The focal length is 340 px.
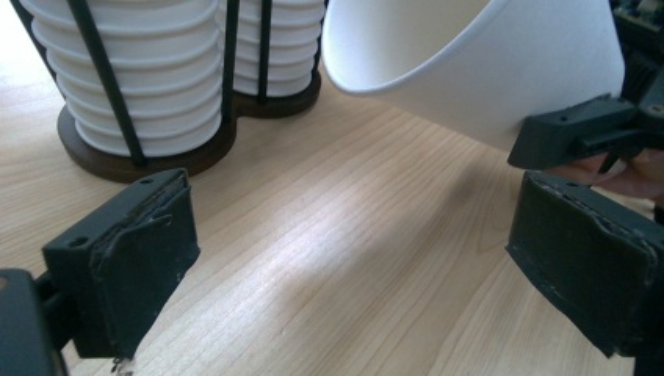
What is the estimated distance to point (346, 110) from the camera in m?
0.30

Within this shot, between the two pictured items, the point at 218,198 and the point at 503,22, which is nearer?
the point at 503,22

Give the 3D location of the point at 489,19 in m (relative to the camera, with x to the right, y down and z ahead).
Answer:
(0.040, -0.043, 0.086)

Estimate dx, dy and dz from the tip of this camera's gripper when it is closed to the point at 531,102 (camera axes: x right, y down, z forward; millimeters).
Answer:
(60, -37, 4)

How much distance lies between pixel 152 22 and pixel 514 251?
6.57 inches

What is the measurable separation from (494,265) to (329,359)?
127 mm

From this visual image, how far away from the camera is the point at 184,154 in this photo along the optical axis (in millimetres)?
209

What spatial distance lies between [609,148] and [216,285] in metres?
0.18

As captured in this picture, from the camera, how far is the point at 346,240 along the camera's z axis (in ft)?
0.69

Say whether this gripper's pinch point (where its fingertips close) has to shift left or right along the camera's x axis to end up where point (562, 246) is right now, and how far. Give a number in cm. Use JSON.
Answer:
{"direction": "right", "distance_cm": 3.6}

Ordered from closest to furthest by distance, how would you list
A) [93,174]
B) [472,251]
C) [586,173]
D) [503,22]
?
[503,22] < [586,173] < [93,174] < [472,251]

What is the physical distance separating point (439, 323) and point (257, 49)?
20.8cm

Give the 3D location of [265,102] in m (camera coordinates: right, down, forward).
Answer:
(-0.051, -0.066, 0.263)

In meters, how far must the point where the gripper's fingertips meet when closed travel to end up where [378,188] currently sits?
0.13

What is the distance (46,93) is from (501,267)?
13.12 inches

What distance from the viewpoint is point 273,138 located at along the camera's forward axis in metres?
0.26

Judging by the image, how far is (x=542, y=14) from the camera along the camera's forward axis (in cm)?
9.3

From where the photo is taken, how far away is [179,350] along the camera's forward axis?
0.492 feet

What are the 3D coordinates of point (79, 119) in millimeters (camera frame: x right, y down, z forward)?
(-140, -38, 187)

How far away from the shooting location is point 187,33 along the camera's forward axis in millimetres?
164

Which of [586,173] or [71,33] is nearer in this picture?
[71,33]

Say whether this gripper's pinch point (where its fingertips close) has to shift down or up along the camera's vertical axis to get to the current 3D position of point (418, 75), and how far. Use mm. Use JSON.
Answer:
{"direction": "up", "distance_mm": 40}

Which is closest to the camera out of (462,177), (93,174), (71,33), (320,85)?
(71,33)

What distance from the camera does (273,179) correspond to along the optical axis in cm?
22.9

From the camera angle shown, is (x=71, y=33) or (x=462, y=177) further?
(x=462, y=177)

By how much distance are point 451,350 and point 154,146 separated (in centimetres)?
19.9

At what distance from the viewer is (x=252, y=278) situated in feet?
0.59
